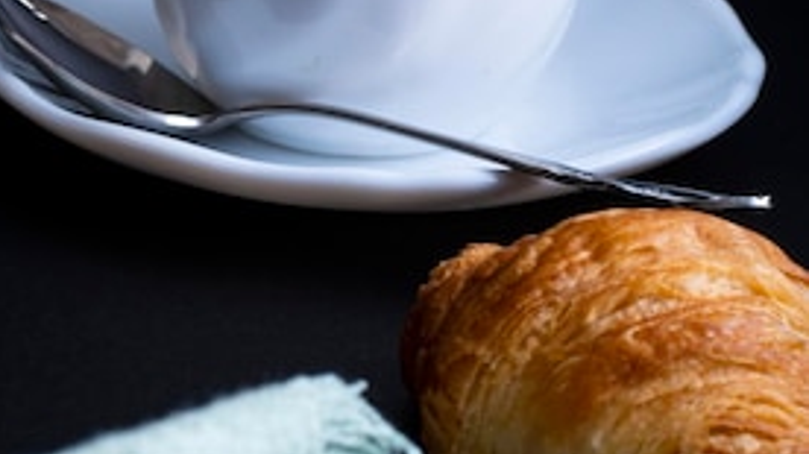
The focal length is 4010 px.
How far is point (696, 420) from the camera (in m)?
0.559
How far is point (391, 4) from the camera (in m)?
0.677
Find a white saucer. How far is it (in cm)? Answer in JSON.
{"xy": [573, 115], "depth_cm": 69.5}
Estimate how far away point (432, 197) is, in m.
0.654
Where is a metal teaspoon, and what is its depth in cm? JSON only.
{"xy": [194, 115], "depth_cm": 69.9}
